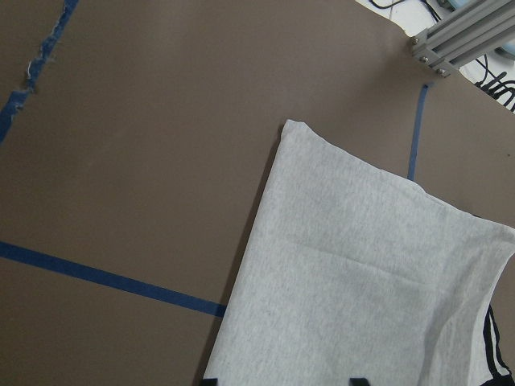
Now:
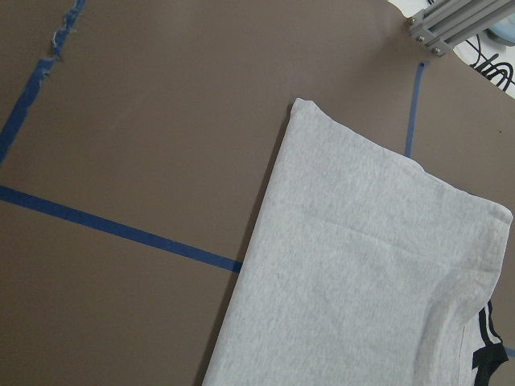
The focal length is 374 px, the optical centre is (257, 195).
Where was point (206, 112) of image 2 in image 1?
[191, 141]
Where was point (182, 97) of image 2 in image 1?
[165, 126]
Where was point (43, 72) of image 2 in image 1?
[16, 106]
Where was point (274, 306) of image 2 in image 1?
[264, 345]
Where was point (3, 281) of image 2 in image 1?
out of view
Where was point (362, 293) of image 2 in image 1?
[359, 326]
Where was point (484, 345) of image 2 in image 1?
[491, 377]
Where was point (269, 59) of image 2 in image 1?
[259, 81]
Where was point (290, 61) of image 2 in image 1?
[282, 83]
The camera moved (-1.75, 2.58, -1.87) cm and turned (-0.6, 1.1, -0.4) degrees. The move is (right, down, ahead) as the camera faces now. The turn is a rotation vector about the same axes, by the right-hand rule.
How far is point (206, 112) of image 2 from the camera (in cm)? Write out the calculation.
Same point in image 1: (191, 141)
Lens distortion: small
Corrected for the turn = (191, 141) rotated by (0.6, -1.1, 0.4) degrees = (184, 136)
Shift in y = 136 - 112 = 24 px
Pixels from centre = 136 - 195 = -59 px
Depth = (focal length * move down - pixels from centre * move ahead) / shift = (374 * 2.58 - (-59) * (-1.87)) / 24 = (964.92 - 110.33) / 24 = 854.59 / 24 = 35.6 cm
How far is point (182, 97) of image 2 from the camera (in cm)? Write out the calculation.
Same point in image 1: (165, 126)
Lens distortion: small
Corrected for the turn = (165, 126) rotated by (0.6, -1.1, 0.4) degrees = (158, 121)
Shift in x = 158 - 182 = -24 px
Pixels from centre = 158 - 257 = -99 px
Depth = (focal length * move right - pixels from centre * move ahead) / shift = (374 * (-1.75) - (-99) * (-1.87)) / (-24) = (-654.5 - 185.13) / (-24) = -839.63 / (-24) = 35.0 cm
